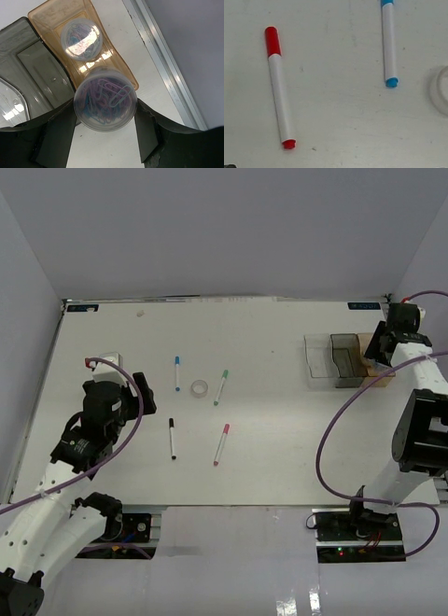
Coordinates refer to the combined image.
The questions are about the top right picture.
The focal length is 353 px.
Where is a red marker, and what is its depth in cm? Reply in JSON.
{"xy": [279, 87], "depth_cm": 33.5}
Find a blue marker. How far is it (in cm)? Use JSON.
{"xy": [387, 33], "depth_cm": 36.8}
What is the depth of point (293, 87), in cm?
34.6
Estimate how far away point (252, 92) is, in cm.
33.7
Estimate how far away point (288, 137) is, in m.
0.322
